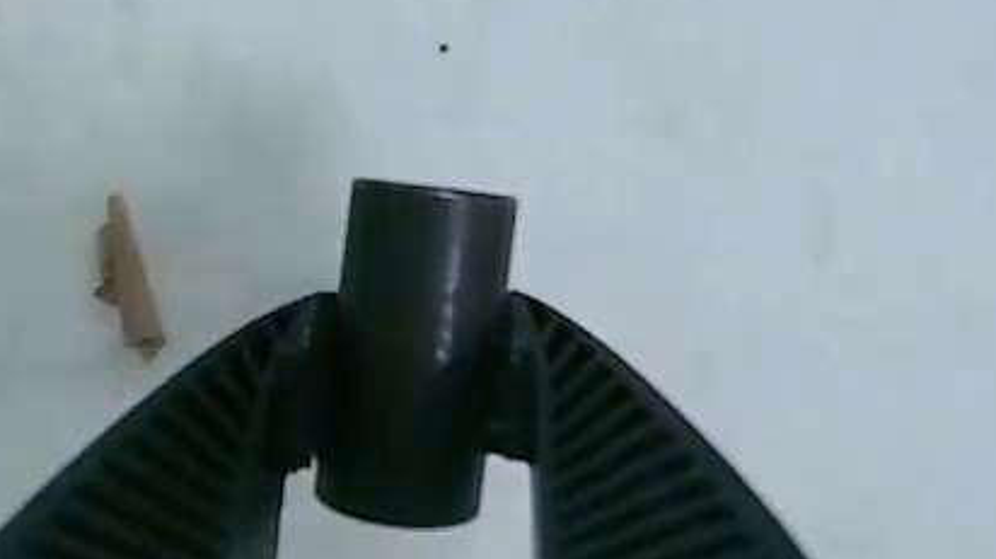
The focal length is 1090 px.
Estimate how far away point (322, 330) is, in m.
0.12
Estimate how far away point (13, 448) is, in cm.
14.9
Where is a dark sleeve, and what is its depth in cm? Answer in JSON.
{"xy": [426, 286], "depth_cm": 11.5}
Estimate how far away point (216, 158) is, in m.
0.15
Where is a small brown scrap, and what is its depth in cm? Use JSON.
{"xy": [129, 281], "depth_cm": 14.6}
